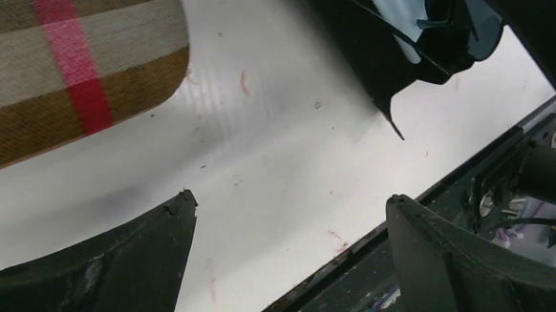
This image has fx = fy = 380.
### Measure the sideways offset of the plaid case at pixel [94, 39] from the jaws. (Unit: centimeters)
5.7 cm to the left.

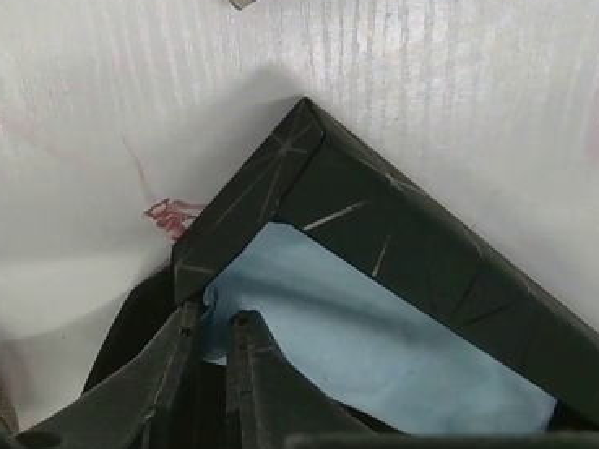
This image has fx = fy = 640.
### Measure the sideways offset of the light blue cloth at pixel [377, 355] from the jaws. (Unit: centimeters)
4.4 cm to the right.

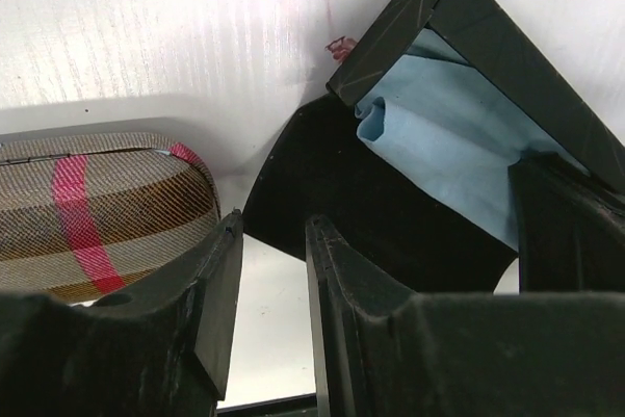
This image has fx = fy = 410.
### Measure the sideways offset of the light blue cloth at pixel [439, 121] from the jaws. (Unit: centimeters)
6.0 cm to the right.

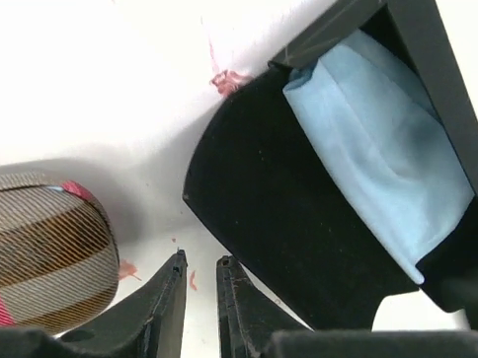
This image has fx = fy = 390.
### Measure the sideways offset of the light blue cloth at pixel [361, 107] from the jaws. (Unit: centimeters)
6.2 cm to the right.

